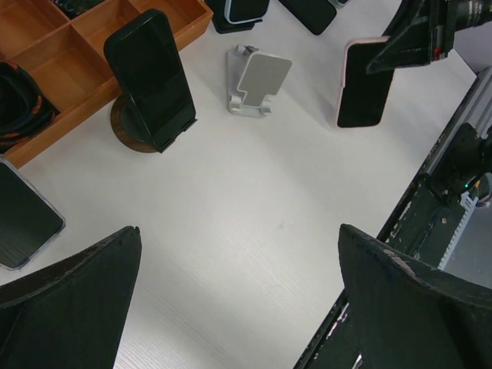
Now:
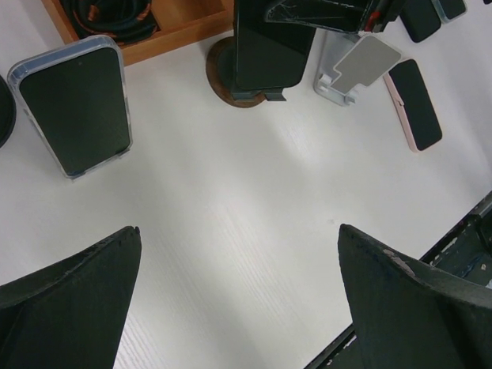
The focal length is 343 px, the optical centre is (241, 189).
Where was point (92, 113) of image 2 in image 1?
[8, 214]
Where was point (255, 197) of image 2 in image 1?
[200, 227]
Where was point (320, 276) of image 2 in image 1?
[285, 279]
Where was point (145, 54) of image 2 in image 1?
[57, 135]
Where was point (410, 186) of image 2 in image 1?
[351, 169]
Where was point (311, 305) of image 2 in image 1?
[283, 309]
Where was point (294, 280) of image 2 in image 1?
[260, 291]
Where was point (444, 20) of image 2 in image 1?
[339, 6]
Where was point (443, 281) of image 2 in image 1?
on the gripper
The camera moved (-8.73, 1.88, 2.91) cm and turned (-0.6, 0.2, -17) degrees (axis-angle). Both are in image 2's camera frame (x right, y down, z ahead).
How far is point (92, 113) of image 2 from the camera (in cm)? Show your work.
Same point in image 1: (8, 214)
Lens distortion: small
With the camera's turn undone = (8, 214) rotated by (0.6, -0.2, 17) degrees = (10, 141)
Disparity in x = 10 - 92 = -82 px
Pixels from centre = 10 - 241 = -231 px
Depth = (focal length · move right - pixels from centre · move ahead) / disparity = (343 · (-8.73) - (-231) · 2.91) / (-82) = (-2994.39 - (-672.21)) / (-82) = -2322.18 / (-82) = 28.3 cm
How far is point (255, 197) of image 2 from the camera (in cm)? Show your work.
Same point in image 1: (200, 227)
Lens distortion: small
With the camera's turn undone = (200, 227) rotated by (0.6, -0.2, 17) degrees = (190, 210)
Disparity in x = 190 - 255 = -65 px
Pixels from centre = 190 - 241 = -51 px
Depth = (focal length · move right - pixels from centre · move ahead) / disparity = (343 · (-8.73) - (-51) · 2.91) / (-65) = (-2994.39 - (-148.41)) / (-65) = -2845.98 / (-65) = 43.8 cm
